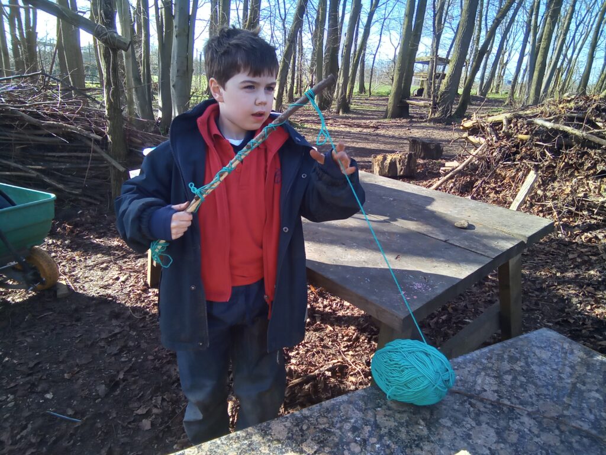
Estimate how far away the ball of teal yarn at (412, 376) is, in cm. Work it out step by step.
Endpoints: (371, 372), (454, 372)
Real size ≈ 30.9 cm
Apparent size = 454 − 371 = 83 px
Focal length ≈ 390 px
Distance = focal length × real size ÷ apparent size = 390 × 30.9 ÷ 83 = 145.2 cm
